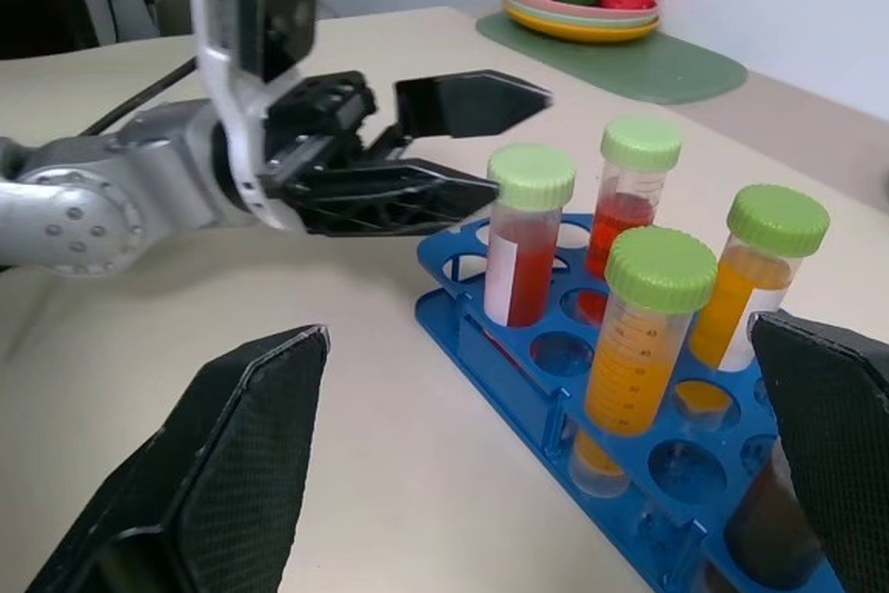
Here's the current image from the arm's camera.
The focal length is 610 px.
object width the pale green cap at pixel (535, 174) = 3.3 centimetres
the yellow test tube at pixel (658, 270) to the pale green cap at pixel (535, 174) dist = 6.6 centimetres
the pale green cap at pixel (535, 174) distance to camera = 23.1 centimetres
